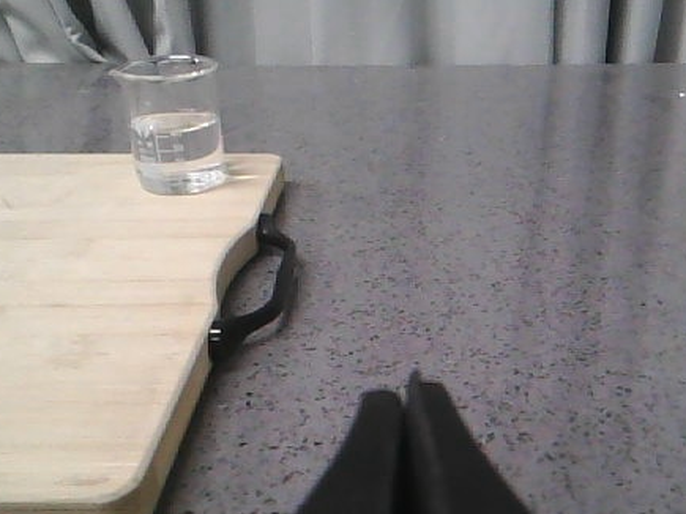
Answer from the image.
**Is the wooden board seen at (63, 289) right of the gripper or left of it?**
Left

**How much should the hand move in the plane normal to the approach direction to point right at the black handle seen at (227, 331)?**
Left by 65 millimetres, down by 61 millimetres

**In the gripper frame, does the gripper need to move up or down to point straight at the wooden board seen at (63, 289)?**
Down

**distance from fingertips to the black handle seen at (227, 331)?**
~175 millimetres

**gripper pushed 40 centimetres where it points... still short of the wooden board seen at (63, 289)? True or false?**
False

